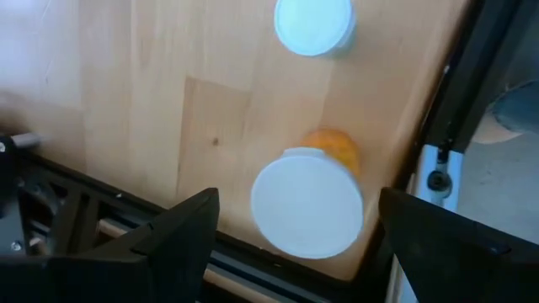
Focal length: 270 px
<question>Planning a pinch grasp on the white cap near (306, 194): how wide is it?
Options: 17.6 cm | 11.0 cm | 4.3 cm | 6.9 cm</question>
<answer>4.3 cm</answer>
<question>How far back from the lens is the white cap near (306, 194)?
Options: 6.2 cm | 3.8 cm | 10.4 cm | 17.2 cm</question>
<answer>10.4 cm</answer>
